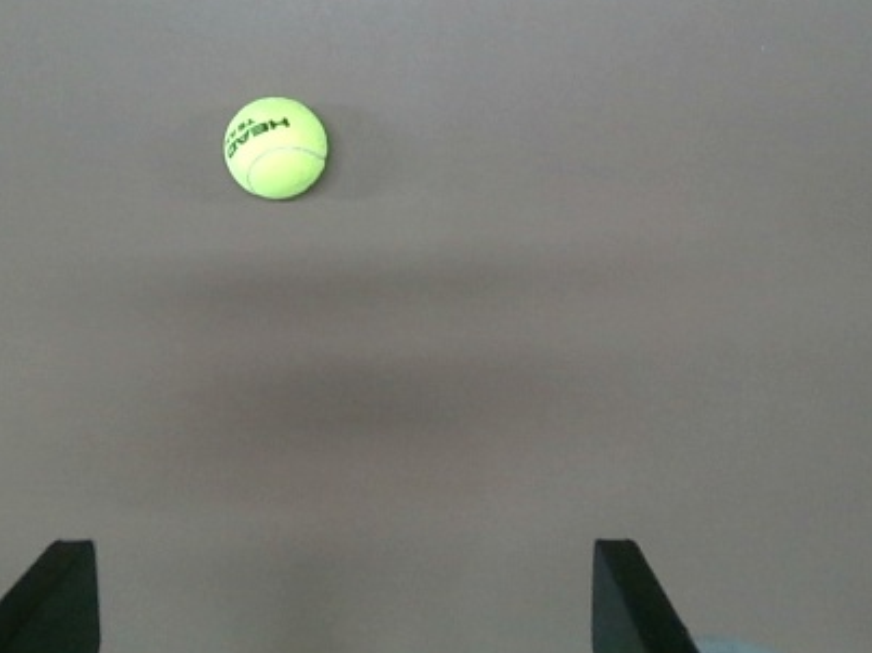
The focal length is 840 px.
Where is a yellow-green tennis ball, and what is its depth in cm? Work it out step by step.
Pixel: (275, 139)
Edges: (226, 148), (327, 148)
Span in pixels = 327 - 226 = 101 px
Real span: about 6.4 cm
Distance = focal length * real span / span in pixels = 840 * 6.4 / 101 = 53.2 cm
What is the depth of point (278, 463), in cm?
62.6
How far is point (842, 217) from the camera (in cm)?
59.4
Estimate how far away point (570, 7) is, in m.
0.56
